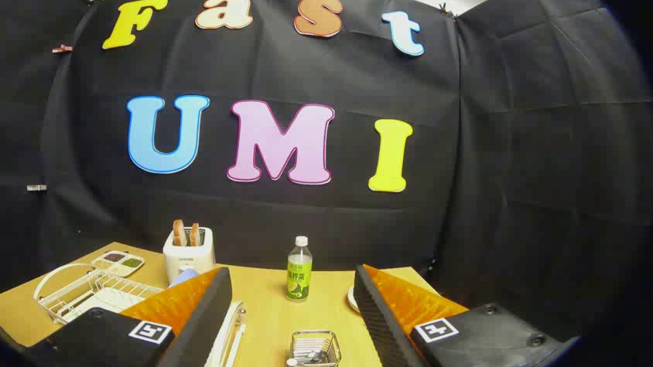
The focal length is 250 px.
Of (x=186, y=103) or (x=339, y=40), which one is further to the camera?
(x=339, y=40)

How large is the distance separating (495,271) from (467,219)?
0.943ft

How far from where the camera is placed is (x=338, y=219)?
887mm

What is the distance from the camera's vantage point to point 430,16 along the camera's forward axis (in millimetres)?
867

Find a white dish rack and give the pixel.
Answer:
[94, 293]

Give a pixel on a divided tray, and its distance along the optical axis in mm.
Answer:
(121, 261), 553 mm

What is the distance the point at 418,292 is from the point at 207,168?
2.622 feet

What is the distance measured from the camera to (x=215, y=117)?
2.463 ft

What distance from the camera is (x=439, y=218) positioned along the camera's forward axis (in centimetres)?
99.4

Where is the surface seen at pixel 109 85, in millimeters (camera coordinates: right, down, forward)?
(-826, -425, 631)

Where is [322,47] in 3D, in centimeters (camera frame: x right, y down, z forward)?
(-0.3, -56.3, 79.5)

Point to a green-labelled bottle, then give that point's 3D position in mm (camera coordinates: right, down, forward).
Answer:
(299, 273), at (-58, 245, 565)

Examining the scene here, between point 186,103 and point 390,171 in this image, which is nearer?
point 186,103

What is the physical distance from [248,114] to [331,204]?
44.7 cm

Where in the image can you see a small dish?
(351, 298)

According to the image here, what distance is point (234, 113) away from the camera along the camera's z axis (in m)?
0.762

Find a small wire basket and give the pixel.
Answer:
[313,356]

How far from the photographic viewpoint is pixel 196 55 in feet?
2.301

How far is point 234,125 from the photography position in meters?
0.768

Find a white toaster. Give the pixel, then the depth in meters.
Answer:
(189, 252), 0.501 meters

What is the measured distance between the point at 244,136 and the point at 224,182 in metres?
0.188

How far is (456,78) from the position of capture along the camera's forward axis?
3.036 ft

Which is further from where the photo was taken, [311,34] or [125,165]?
[311,34]
